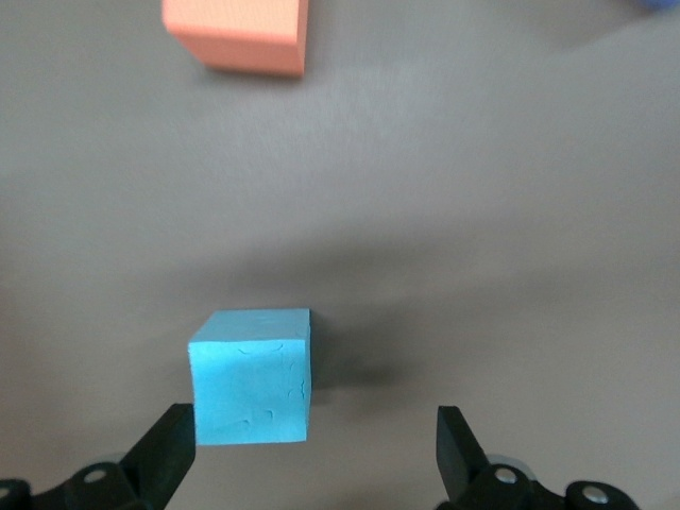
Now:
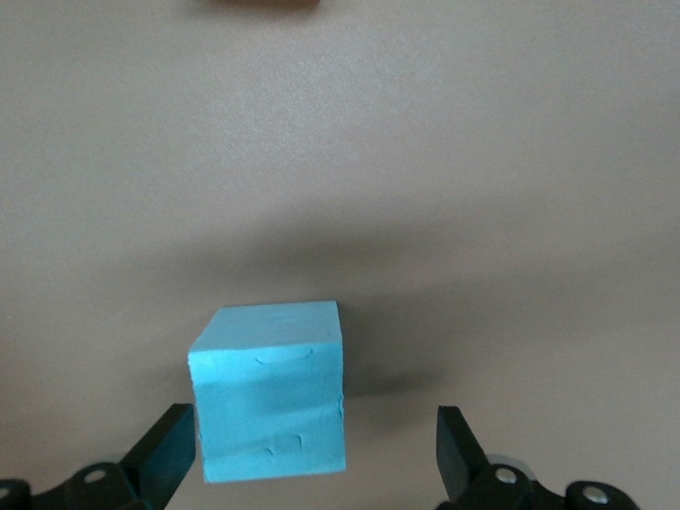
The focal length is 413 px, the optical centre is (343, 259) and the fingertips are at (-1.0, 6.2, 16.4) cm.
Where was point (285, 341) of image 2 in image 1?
[262, 337]
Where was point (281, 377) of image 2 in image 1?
[258, 365]
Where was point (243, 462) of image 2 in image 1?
[227, 430]
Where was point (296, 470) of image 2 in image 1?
[268, 438]
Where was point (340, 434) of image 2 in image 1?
[302, 411]
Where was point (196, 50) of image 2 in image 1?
[205, 108]
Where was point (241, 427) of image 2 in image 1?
[227, 402]
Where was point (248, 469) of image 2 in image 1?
[230, 435]
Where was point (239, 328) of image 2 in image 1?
[229, 327]
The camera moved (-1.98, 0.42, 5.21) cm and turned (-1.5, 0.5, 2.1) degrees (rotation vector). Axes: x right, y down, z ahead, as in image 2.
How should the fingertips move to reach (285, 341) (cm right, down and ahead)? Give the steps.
In image 1: (262, 337)
Lens distortion: small
Corrected for the turn = (262, 337) rotated by (1.5, -0.5, -2.1) degrees = (261, 329)
Parallax in x = 261 − 285 = -24 px
Pixels from centre = 261 − 343 = -82 px
Depth = (focal length × move right − pixels from centre × move ahead) ÷ parallax = (413 × (-1.98) − (-82) × 5.21) ÷ (-24) = (-817.74 − (-427.22)) ÷ (-24) = -390.52 ÷ (-24) = 16.3 cm
Right of the camera = (x − centre x) × depth ÷ focal length = (285 − 343) × 16.3 ÷ 413 = -2.3 cm
Down from the camera = (y − centre y) × depth ÷ focal length = (341 − 259) × 16.3 ÷ 413 = 3.2 cm
From the fingertips = (right, down, depth) − fingertips = (-2.3, 3.2, 16.3) − (-1.0, 6.2, 16.4) = (-1.3, -3.0, -0.1) cm
Is that point where the fingertips would close? no
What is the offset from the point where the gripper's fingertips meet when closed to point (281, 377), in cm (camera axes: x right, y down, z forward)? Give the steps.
In image 1: (258, 365)
Lens distortion: small
Corrected for the turn = (258, 365) rotated by (1.5, -0.5, -2.1) degrees = (259, 357)
Parallax in x = 259 − 281 = -22 px
Pixels from centre = 259 − 343 = -84 px
Depth = (focal length × move right − pixels from centre × move ahead) ÷ parallax = (413 × (-1.98) − (-84) × 5.21) ÷ (-22) = (-817.74 − (-437.64)) ÷ (-22) = -380.1 ÷ (-22) = 17.3 cm
Right of the camera = (x − centre x) × depth ÷ focal length = (281 − 343) × 17.3 ÷ 413 = -2.6 cm
Down from the camera = (y − centre y) × depth ÷ focal length = (377 − 259) × 17.3 ÷ 413 = 4.9 cm
From the fingertips = (right, down, depth) − fingertips = (-2.6, 4.9, 17.3) − (-1.0, 6.2, 16.4) = (-1.6, -1.3, 0.9) cm
Is that point where the fingertips would close? maybe
